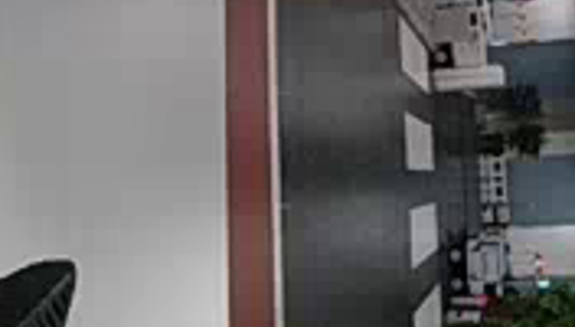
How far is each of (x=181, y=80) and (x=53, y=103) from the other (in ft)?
0.53

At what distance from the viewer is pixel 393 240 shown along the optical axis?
19.239 feet

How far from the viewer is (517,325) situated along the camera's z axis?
8.70 m

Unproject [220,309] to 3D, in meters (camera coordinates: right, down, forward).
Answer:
(-0.056, 0.125, 0.645)

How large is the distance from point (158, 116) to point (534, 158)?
10.65 m

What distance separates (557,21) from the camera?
9.40 m

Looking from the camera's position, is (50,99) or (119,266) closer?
(50,99)

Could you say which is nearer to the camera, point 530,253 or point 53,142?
point 53,142

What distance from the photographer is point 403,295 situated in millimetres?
6159

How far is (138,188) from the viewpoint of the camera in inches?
20.52

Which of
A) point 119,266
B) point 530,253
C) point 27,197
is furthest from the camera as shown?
point 530,253

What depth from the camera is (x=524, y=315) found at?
350.87 inches

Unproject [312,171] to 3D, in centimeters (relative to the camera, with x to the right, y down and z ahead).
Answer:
(13.9, 3.7, 379.0)

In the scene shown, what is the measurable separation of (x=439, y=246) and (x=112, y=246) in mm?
8287

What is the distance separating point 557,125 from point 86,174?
1040.8cm

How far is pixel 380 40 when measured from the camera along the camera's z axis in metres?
5.81

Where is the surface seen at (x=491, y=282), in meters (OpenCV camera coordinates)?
(2.726, 1.574, 9.428)

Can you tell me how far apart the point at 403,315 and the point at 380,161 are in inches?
56.36

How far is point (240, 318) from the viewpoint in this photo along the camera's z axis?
2794mm

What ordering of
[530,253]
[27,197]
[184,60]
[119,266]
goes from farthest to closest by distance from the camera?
1. [530,253]
2. [184,60]
3. [119,266]
4. [27,197]

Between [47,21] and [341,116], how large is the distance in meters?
4.07

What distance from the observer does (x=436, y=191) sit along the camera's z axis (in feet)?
28.16
